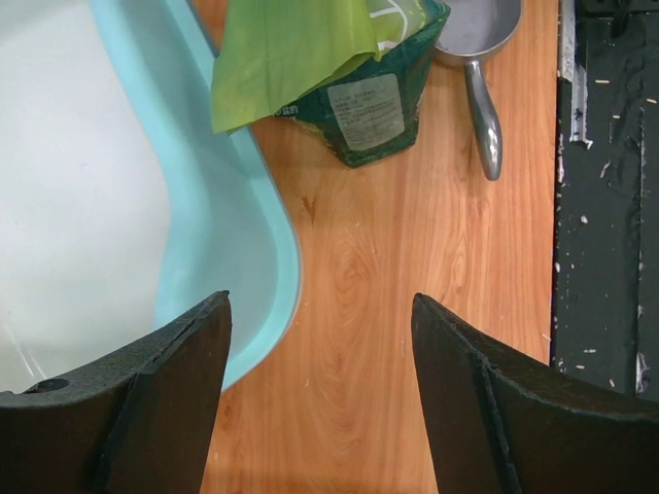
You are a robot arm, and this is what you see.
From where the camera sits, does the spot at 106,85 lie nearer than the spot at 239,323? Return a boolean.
false
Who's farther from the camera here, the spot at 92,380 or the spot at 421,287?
the spot at 421,287
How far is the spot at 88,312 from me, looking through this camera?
roughly 40.7 cm
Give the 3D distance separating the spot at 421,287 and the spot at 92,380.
roughly 32.5 cm
